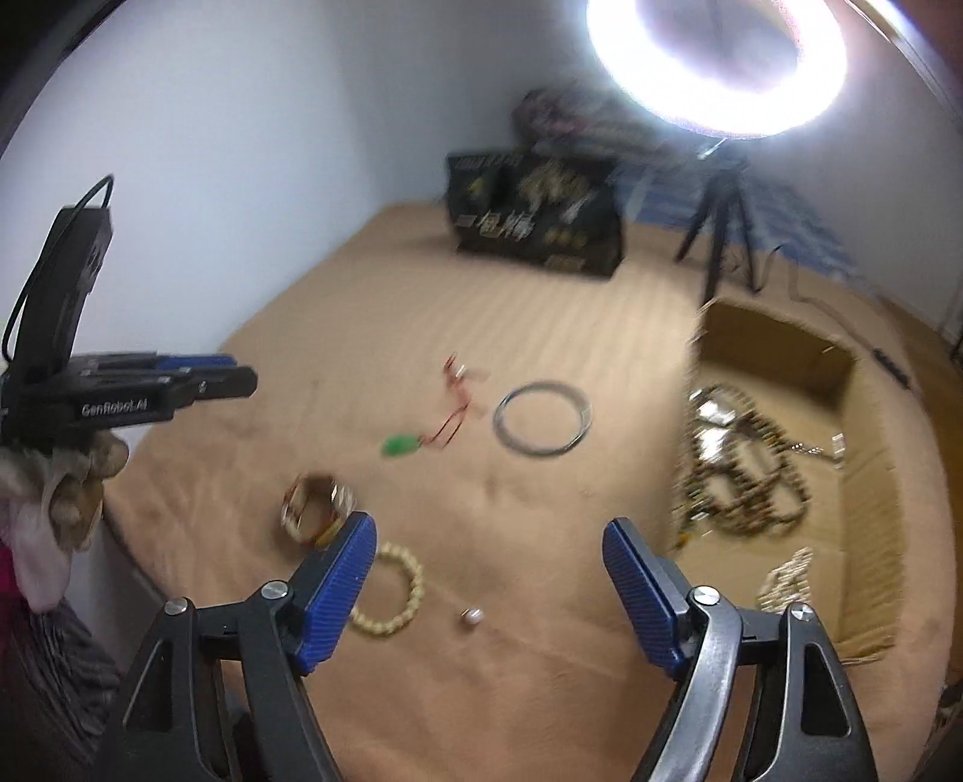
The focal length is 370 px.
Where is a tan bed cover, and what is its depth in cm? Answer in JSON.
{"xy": [549, 690], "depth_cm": 16.2}
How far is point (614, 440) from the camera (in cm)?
26.1
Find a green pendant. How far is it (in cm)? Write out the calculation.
Pixel: (402, 444)
Opposite edges: (381, 447), (421, 442)
Apparent size = sqrt((421 - 381)^2 + (447 - 442)^2) = 40 px
True size ≈ 3.3 cm
Distance = focal length * true size / apparent size = 370 * 3.3 / 40 = 30.5 cm
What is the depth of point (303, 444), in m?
0.30
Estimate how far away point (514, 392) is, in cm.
30.3
